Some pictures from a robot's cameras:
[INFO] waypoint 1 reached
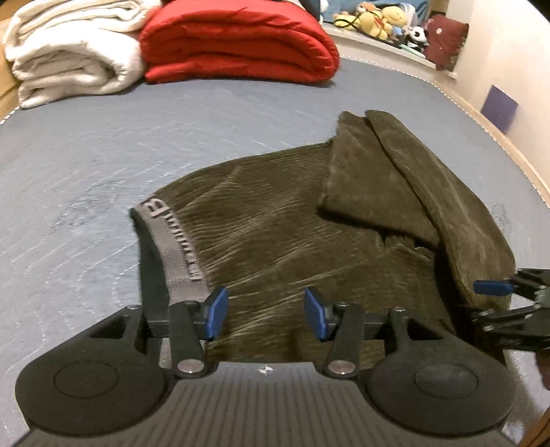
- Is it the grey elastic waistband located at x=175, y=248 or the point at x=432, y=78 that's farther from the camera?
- The point at x=432, y=78 is farther.
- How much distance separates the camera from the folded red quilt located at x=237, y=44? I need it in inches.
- Close to 21.7 inches.
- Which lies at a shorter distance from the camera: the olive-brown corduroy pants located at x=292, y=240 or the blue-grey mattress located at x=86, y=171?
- The nearer one is the olive-brown corduroy pants.
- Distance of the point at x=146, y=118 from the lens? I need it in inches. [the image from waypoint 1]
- Roughly 18.5 inches.
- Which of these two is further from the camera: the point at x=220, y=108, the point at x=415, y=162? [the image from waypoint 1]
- Probably the point at x=220, y=108.
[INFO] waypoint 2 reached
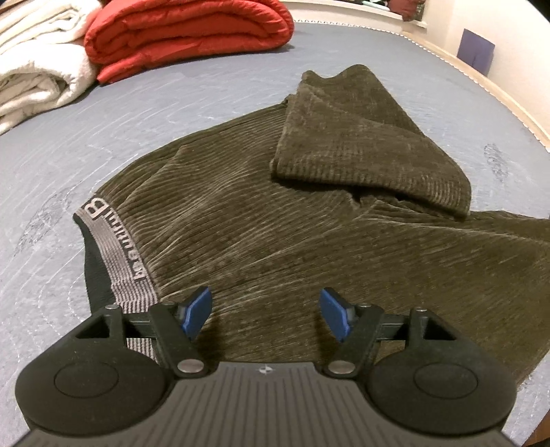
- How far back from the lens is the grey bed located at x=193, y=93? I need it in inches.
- Estimated at 17.2 inches.
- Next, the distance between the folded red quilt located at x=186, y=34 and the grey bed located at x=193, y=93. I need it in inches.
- It's about 9.9 inches.
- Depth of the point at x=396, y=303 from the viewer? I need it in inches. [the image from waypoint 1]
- Roughly 9.5 inches.
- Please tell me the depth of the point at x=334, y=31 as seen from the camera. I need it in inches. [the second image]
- 31.9 inches or so.
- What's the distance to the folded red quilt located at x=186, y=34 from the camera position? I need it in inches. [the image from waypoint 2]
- 19.5 inches, roughly.
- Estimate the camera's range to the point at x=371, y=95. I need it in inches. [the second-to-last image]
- That's 27.6 inches.
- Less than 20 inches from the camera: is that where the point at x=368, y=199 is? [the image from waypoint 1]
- yep
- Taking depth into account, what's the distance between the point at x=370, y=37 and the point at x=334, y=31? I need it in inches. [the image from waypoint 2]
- Roughly 6.4 inches in a straight line.
